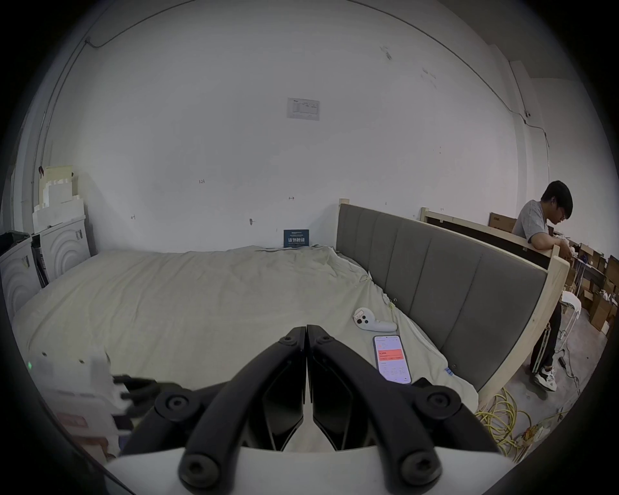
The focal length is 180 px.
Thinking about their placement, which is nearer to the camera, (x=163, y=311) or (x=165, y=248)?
(x=163, y=311)

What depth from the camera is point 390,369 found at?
348 millimetres

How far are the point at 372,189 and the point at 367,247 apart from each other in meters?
0.696

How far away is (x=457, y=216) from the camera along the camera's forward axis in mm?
1561

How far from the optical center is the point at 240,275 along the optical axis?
0.789 meters

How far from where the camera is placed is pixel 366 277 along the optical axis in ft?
2.453

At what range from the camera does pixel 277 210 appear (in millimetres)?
1199

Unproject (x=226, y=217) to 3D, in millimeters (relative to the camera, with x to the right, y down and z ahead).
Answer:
(-557, -208, 1135)

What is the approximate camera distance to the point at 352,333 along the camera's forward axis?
1.565 feet

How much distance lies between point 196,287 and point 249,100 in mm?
1181

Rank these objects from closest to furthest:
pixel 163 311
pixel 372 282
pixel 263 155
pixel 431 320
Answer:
pixel 431 320, pixel 163 311, pixel 372 282, pixel 263 155

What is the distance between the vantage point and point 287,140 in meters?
1.066

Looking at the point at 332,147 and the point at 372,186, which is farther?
the point at 372,186

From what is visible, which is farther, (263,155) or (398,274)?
(263,155)

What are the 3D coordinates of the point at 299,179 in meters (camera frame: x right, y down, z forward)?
(-0.068, -0.461, 1.165)

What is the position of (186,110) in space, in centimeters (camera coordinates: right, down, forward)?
(-84.9, -94.9, 83.0)

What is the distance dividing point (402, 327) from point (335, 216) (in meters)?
0.957

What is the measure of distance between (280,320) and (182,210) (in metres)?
1.060

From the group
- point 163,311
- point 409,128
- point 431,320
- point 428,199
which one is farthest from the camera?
point 428,199

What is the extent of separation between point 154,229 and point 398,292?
5.043 feet

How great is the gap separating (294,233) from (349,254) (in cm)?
45.6

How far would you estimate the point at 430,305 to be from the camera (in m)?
0.414

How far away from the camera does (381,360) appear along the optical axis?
1.239ft
